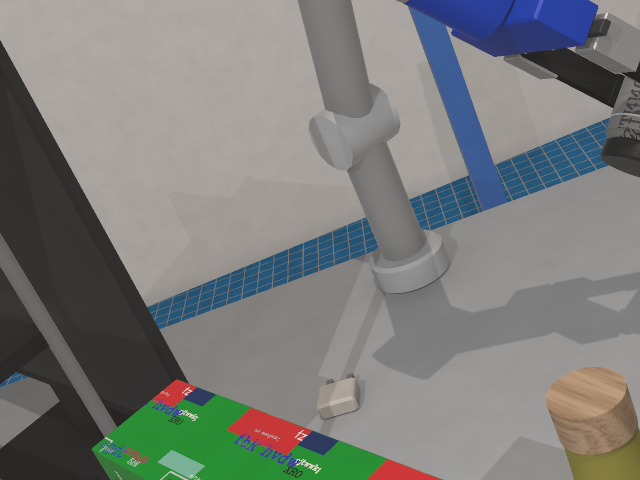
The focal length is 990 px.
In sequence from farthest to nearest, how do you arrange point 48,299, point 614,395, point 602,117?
point 602,117 > point 48,299 > point 614,395

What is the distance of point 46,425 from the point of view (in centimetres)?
114.4

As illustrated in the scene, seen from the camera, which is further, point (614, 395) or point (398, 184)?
point (398, 184)

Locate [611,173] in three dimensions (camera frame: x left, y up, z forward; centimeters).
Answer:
(-34.4, 7.9, 116.5)

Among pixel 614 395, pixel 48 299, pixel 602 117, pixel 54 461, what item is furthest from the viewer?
pixel 602 117

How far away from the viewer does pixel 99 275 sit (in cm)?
78.1

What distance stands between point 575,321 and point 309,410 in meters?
0.27

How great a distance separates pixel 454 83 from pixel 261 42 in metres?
0.80

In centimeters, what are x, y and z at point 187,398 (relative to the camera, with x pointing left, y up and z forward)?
(6.2, -7.5, 46.4)

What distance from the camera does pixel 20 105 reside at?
702mm

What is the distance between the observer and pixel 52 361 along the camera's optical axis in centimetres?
99.5

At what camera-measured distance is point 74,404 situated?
3.494ft

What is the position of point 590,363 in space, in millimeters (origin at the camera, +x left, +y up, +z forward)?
(-239, -109, 872)

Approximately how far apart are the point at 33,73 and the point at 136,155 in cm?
37.6

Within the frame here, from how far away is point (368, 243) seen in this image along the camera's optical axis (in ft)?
9.66

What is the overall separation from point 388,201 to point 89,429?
0.41 metres

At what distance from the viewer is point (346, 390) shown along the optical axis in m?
0.95

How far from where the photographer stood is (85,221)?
0.74m

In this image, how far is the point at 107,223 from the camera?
3.04 meters

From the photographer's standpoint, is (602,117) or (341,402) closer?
(341,402)

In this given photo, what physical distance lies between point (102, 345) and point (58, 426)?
0.31m

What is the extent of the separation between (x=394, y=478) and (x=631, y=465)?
0.09 meters

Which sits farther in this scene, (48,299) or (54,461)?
(54,461)
